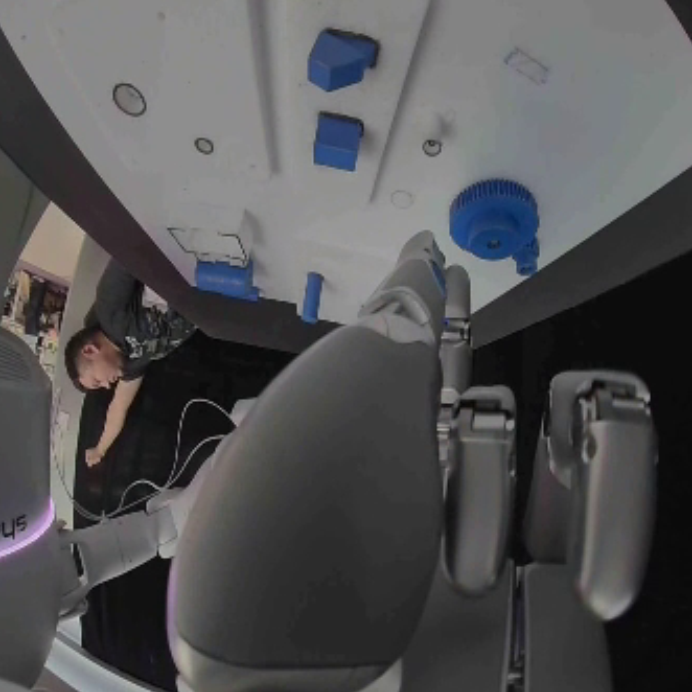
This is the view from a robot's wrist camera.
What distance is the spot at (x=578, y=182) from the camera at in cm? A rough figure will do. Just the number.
12

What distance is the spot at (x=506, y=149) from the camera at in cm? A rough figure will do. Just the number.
12

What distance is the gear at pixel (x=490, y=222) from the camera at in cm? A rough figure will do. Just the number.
15

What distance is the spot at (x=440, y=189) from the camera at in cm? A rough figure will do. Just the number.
16

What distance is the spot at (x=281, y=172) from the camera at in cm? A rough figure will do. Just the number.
17

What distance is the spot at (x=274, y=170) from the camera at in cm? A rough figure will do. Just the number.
17

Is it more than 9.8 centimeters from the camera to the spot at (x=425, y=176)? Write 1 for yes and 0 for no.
1

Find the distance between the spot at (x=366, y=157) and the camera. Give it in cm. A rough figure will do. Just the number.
14

